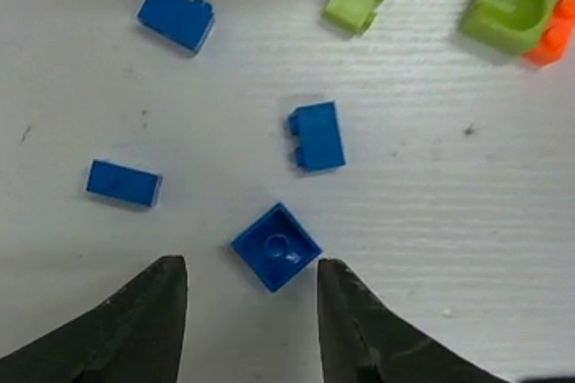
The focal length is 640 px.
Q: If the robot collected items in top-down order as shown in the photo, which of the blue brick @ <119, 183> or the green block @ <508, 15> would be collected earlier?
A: The green block
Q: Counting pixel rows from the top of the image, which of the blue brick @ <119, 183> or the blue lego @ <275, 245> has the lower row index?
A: The blue brick
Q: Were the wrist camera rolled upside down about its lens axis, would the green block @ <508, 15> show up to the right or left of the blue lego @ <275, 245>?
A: Left
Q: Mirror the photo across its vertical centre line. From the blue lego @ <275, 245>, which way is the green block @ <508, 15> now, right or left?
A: Left
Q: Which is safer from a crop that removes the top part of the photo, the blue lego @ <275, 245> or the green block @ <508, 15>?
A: The blue lego
